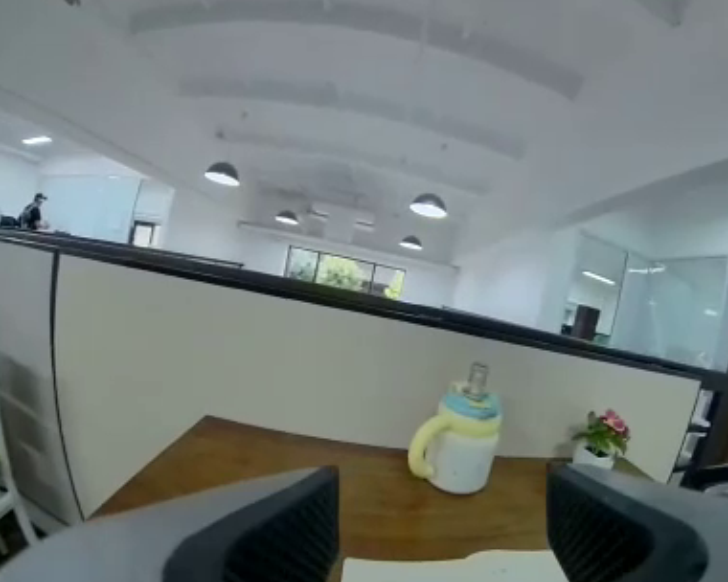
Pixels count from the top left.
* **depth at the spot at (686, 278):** 212.8 cm
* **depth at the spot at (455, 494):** 37.7 cm
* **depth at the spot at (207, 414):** 54.4 cm
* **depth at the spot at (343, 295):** 55.6 cm
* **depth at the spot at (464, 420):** 38.3 cm
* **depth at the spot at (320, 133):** 461.3 cm
